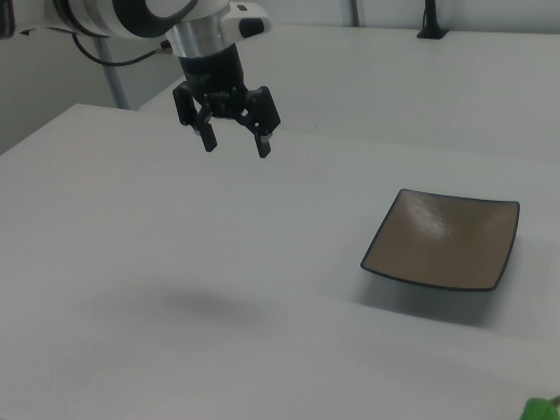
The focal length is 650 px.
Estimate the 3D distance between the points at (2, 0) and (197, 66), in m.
0.230
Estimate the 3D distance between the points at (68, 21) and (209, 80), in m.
0.179
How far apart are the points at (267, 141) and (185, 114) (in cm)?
12.6
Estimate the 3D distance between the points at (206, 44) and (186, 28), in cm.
3.1
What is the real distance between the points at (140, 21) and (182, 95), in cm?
21.4
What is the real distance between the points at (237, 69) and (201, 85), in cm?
5.3
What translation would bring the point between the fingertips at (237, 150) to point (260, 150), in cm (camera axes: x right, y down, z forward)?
3.7, 0.1, -3.4
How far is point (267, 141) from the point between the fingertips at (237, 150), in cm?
6.1
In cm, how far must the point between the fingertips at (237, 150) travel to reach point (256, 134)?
6.5
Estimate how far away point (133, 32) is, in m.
0.710
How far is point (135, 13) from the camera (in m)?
0.694
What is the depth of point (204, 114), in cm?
90.4
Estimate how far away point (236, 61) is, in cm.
85.7
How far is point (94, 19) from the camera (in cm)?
71.5
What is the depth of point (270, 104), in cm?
87.7
